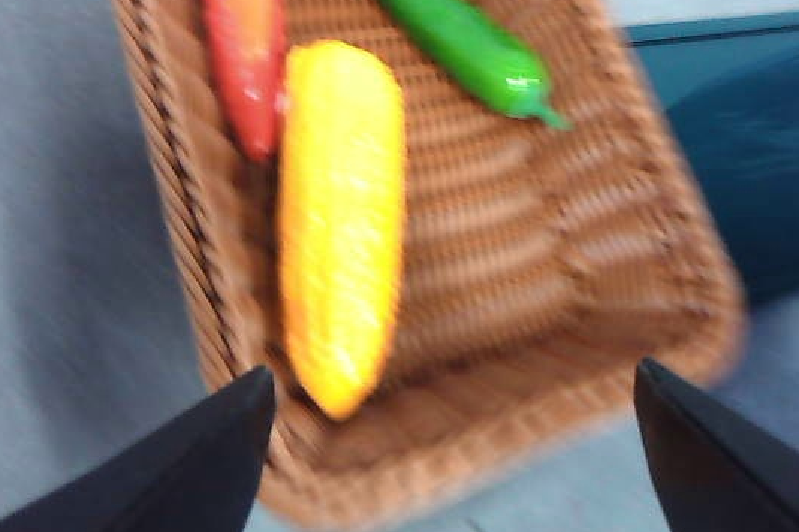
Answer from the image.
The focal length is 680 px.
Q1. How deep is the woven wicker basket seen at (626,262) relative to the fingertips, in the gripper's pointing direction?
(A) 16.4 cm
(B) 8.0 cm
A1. A

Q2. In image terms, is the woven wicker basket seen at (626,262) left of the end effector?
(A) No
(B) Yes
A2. A

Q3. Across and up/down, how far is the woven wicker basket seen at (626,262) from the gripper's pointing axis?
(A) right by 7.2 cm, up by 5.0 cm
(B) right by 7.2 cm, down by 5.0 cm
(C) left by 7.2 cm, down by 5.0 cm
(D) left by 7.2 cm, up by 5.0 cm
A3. B

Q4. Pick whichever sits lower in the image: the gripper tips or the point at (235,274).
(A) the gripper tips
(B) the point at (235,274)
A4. A

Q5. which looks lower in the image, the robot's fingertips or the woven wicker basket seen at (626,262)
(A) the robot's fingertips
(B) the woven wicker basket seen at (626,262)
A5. A

